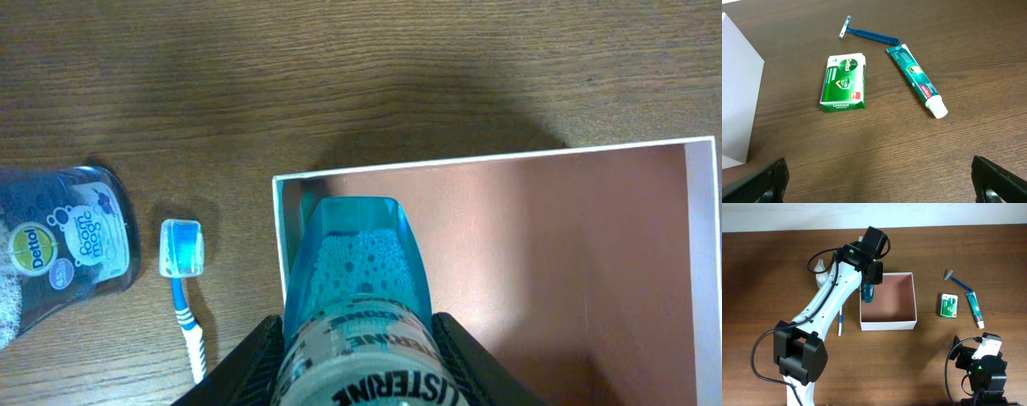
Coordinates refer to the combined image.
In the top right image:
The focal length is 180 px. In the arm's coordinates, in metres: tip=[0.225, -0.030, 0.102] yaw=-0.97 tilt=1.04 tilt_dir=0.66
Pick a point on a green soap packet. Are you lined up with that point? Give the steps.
Green soap packet: at (843, 83)
Spot straight below the gripper: (886, 198)
Offset right in the image ≈ -0.053 m
Offset up in the image ≈ 0.136 m
Image right, in the arm's axes = (cos(yaw), sin(yaw)) = (cos(-0.97), sin(-0.97)) = (0.565, -0.825)
Image up, in the arm's axes = (-sin(yaw), cos(yaw)) = (0.825, 0.565)
Move = offset right × image right + offset up × image up = -0.053 × (0.565, -0.825) + 0.136 × (0.825, 0.565) = (0.082, 0.121) m
Goal = tip + move = (0.225, -0.030) + (0.082, 0.121) = (0.307, 0.091) m
Distance to move = √(0.082² + 0.121²) = 0.146 m
Lined up (within 0.02 m)? 0.146 ≥ 0.02, so no
